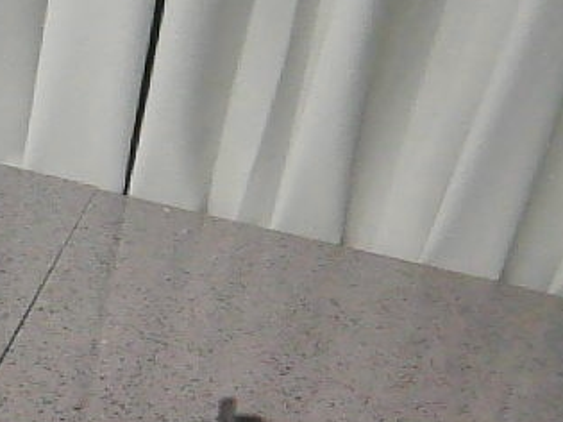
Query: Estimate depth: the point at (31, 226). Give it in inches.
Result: 25.1
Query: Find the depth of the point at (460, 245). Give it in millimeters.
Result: 751
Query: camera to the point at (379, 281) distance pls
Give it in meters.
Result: 0.704
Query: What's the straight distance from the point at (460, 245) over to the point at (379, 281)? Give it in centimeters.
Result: 8.9
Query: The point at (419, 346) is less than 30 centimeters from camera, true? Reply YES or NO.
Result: NO
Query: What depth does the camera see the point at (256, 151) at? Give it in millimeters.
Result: 720
